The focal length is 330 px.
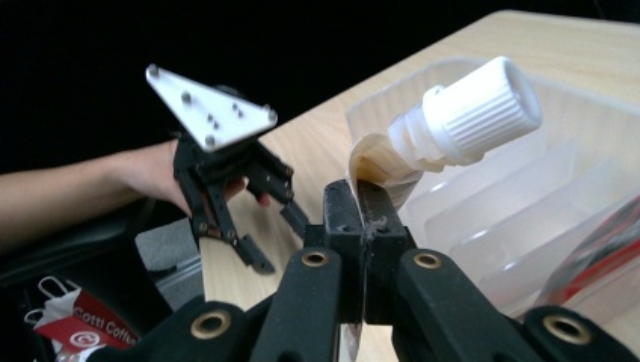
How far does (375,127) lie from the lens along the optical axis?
1.066ft

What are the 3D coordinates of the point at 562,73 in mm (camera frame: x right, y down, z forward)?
(290, -129, 390)

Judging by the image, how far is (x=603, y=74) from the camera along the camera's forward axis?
36.4cm

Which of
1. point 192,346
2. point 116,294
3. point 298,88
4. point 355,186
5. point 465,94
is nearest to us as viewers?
point 192,346

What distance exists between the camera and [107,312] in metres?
1.055

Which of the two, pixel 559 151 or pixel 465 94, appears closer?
pixel 465 94

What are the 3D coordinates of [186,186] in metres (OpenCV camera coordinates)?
(-0.108, 0.004, 0.265)

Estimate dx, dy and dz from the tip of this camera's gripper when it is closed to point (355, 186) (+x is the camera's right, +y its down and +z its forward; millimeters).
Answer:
(2, -5, -10)

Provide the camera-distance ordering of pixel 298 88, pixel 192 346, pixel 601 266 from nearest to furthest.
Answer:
pixel 192 346, pixel 601 266, pixel 298 88

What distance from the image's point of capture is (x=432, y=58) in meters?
0.534

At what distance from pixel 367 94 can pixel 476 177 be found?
0.290 m

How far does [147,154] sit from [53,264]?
0.191m

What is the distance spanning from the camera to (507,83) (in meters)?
0.071

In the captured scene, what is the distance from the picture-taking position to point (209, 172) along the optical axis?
0.270 m

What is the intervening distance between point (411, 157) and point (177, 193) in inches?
10.32

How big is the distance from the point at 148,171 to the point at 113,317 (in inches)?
40.00

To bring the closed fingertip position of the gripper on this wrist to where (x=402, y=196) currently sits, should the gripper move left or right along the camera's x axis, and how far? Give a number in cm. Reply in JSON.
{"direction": "right", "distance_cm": 2.1}

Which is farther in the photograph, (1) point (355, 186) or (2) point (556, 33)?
(2) point (556, 33)

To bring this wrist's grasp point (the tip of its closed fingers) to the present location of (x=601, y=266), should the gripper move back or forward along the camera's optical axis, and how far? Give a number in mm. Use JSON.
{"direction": "forward", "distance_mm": 30}

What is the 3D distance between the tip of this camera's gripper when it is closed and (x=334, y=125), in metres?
0.378

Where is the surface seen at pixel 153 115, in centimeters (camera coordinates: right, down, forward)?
(-47.8, -18.9, 93.9)

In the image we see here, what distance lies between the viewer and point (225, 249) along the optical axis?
368 millimetres

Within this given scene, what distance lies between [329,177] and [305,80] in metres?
0.717

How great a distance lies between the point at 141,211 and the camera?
38.5 centimetres

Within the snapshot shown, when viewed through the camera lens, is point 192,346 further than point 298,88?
No

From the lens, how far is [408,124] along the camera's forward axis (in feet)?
0.289

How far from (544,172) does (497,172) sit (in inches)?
1.23
